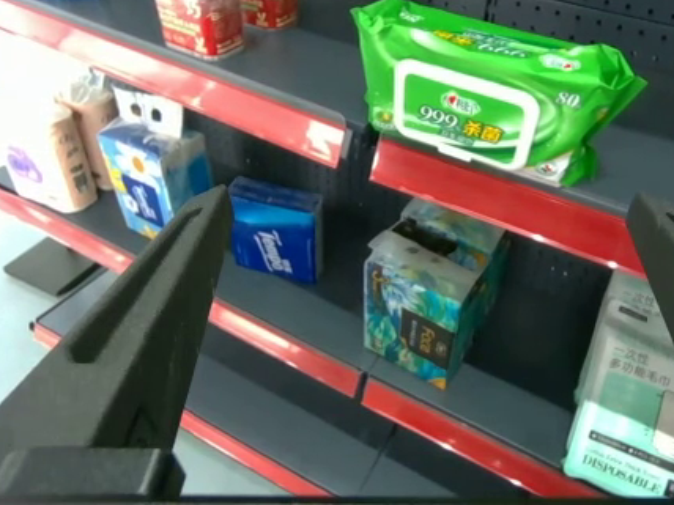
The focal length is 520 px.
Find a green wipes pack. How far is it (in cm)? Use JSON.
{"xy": [495, 85], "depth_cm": 36.8}
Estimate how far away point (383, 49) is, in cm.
39.5
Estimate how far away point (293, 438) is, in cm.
104.3
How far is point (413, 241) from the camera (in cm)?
64.6
